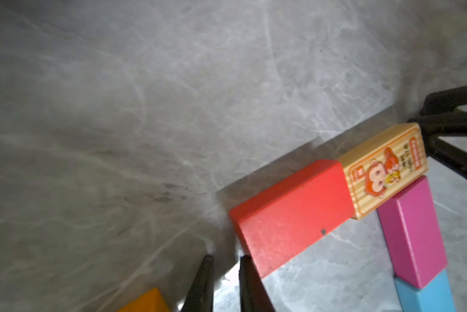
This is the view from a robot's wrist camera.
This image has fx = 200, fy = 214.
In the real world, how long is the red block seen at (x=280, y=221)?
Around 0.061 m, longest side.
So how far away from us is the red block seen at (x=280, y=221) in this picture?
Estimated at 0.092 m.
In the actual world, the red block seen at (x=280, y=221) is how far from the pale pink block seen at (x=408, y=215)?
My estimate is 0.085 m.
